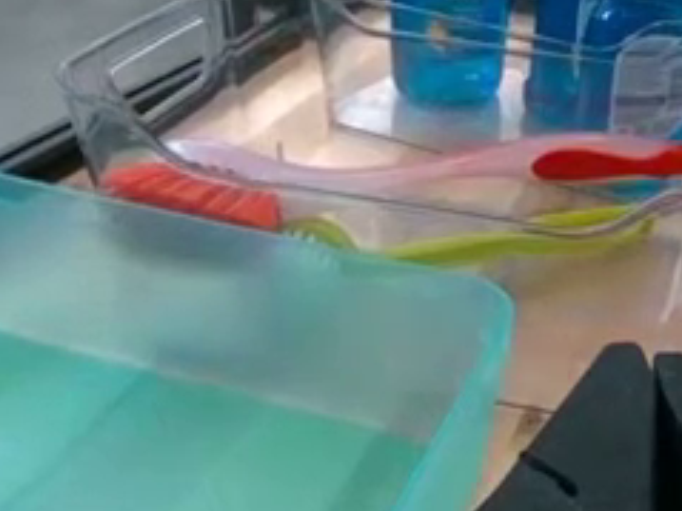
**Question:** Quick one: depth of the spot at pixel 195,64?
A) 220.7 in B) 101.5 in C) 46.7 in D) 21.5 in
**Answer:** D

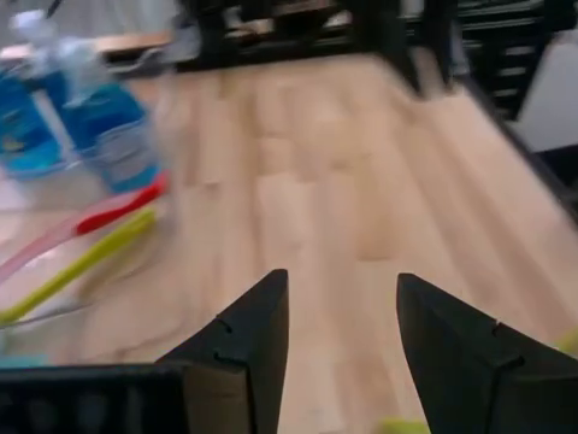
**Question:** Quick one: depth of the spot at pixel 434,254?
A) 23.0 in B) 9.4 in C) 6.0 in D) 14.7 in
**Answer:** D

